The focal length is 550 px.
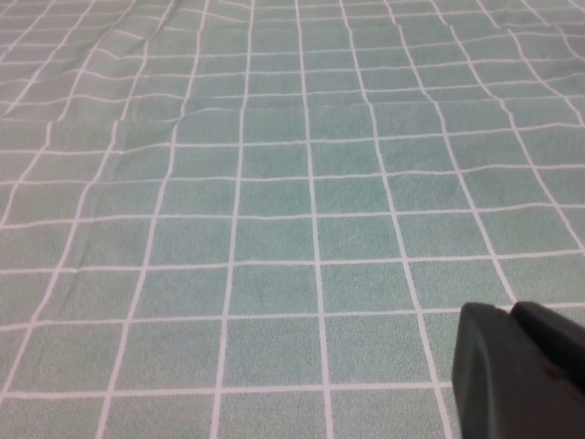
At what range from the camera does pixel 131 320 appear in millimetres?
278

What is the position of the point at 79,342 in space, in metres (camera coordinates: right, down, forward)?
(-0.101, 0.056, 0.269)

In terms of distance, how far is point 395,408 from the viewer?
235 mm

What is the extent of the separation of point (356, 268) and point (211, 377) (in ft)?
0.32

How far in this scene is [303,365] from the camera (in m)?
0.25

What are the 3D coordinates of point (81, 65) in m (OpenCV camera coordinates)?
(-0.183, -0.143, 0.492)

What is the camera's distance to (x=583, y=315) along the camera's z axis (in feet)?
0.88

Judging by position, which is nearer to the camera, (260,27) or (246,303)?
(246,303)

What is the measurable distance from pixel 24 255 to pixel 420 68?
0.34 metres

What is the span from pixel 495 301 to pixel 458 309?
0.066ft

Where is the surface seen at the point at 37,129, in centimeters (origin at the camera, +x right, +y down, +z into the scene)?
(-19.0, -7.4, 42.0)

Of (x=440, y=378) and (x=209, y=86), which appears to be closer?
(x=440, y=378)

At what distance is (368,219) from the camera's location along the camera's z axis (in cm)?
32.8

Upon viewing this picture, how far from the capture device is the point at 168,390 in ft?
0.81

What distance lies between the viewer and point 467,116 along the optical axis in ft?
1.34

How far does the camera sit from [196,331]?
271 mm

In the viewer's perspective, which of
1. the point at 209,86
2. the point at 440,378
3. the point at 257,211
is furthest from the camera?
the point at 209,86

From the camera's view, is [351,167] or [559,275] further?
[351,167]

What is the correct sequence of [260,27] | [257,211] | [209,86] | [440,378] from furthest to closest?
[260,27], [209,86], [257,211], [440,378]

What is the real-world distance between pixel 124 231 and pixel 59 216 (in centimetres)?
4.7

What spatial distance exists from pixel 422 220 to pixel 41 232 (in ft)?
0.74

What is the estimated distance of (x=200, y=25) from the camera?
0.55 metres

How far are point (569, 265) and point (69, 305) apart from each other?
10.28 inches
